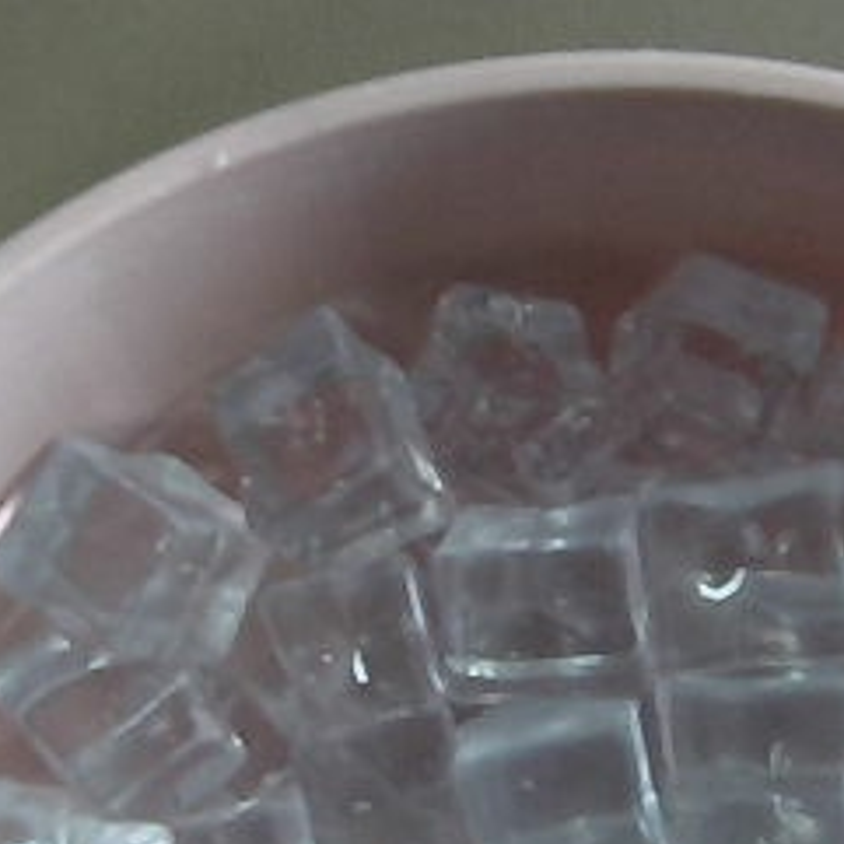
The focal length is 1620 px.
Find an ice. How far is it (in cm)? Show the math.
Pixel: (316, 414)
Opposite edges: (287, 325), (362, 548)
Apparent size = √((362 - 287)² + (548 - 325)²) = 235 px
Real size ≈ 2.8 cm
Distance from the camera = focal length × real size / apparent size = 1620 × 2.8 / 235 = 19.3 cm
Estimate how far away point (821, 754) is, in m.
0.19
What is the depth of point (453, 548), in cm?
19.4
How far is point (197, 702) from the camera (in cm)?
19.6
